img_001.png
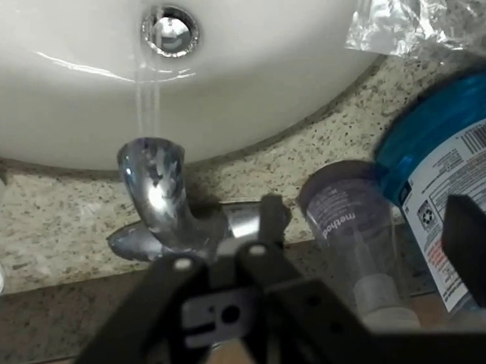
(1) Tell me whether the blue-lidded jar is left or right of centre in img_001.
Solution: right
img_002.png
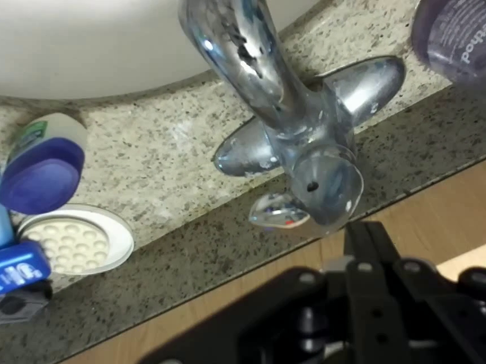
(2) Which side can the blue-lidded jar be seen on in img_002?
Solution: left
